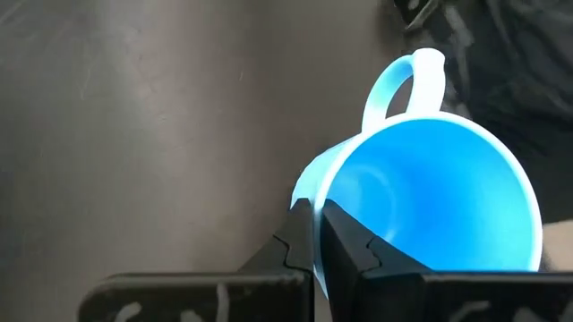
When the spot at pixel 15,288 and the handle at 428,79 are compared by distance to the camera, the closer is the handle at 428,79.
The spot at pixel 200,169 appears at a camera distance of 9 inches.
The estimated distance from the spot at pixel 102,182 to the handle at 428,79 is 9 inches.
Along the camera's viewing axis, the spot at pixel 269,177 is 9 inches out.
